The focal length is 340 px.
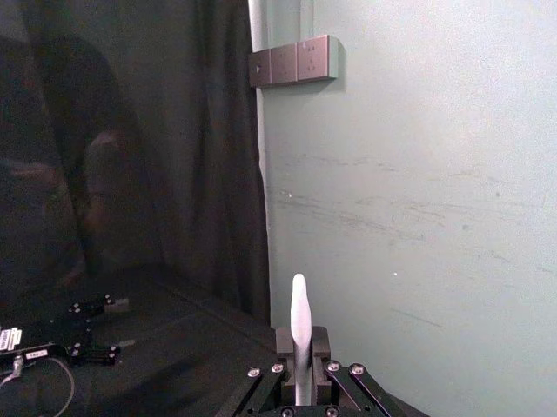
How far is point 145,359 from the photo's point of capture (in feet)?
1.876

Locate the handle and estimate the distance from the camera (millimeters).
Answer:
(300, 330), 150 millimeters

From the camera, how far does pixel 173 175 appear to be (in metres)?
0.939

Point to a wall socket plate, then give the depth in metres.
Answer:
[291, 63], 0.824 metres

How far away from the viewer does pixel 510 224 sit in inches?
23.83

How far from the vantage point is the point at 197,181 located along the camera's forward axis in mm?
964

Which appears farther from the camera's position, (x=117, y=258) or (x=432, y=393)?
(x=117, y=258)

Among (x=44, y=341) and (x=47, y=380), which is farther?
(x=47, y=380)

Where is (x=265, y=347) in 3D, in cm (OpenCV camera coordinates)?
(-2.1, 24.0, 59.4)

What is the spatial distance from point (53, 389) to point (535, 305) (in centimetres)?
80.8

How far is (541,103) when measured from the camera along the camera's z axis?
0.542 m

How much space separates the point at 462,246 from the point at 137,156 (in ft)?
2.581

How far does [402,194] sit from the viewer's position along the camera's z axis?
2.411 ft

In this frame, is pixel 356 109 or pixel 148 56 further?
pixel 148 56

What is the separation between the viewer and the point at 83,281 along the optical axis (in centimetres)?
87.3

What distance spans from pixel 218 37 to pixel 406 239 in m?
0.693

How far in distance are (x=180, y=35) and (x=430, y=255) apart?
0.795m

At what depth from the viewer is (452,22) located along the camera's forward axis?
605 mm

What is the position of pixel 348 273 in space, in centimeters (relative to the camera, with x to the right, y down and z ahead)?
(18.0, 16.4, 87.6)
